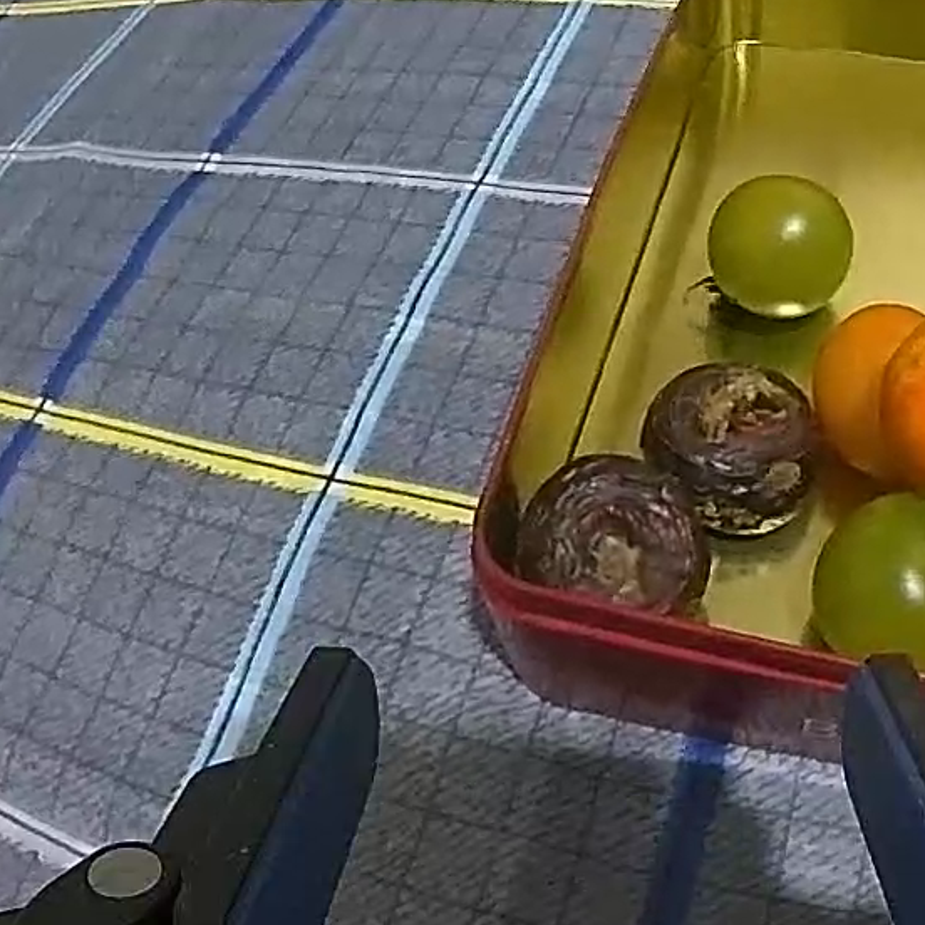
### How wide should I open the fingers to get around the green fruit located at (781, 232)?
0.035 metres

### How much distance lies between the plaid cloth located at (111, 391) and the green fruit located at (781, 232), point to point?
0.191 metres

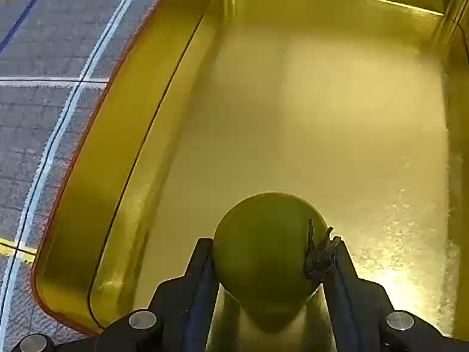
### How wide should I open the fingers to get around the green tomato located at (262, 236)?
0.038 metres

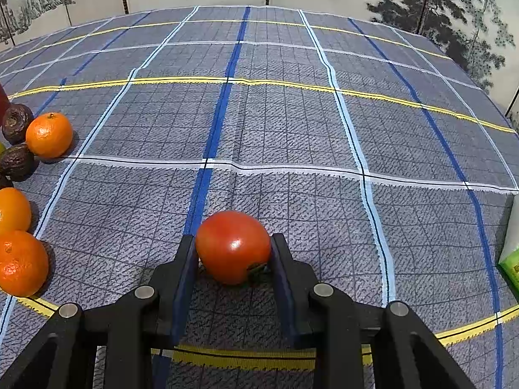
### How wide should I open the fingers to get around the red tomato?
0.030 metres

